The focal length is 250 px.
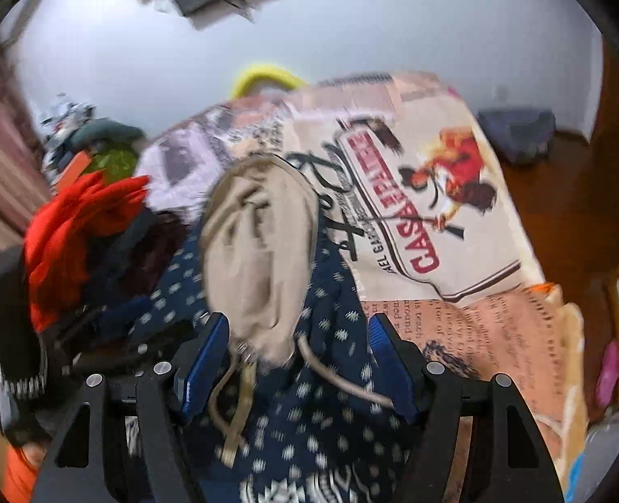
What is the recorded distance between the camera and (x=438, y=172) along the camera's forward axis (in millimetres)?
333

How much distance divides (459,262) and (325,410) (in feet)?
0.74

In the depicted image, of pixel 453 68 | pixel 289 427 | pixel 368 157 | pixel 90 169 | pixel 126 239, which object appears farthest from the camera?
pixel 90 169

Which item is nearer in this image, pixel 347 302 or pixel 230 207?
pixel 347 302

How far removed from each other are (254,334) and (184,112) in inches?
55.94

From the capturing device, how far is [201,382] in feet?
0.23

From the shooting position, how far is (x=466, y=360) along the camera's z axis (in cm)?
19.1

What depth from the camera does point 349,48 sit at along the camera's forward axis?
0.84 meters

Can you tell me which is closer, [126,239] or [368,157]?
[126,239]

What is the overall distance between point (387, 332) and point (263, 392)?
15.7 centimetres

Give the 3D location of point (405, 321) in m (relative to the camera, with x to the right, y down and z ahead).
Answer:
(0.095, 0.068, 0.227)

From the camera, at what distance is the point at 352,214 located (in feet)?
1.08

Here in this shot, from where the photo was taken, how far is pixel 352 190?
35.9 cm

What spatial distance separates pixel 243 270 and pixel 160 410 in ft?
0.65

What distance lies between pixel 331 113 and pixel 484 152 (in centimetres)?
28.3

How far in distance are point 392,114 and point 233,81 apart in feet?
3.32

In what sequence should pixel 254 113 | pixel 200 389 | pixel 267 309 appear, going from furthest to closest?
pixel 254 113 → pixel 267 309 → pixel 200 389

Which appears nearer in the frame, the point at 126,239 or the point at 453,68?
the point at 126,239

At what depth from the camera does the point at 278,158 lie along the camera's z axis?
0.34 m

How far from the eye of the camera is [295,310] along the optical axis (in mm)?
219

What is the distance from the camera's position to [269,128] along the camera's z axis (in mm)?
416

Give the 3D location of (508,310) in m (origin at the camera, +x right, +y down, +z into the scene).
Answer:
(0.210, 0.060, 0.197)

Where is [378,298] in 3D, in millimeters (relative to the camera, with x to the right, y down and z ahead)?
(70, 47, 245)
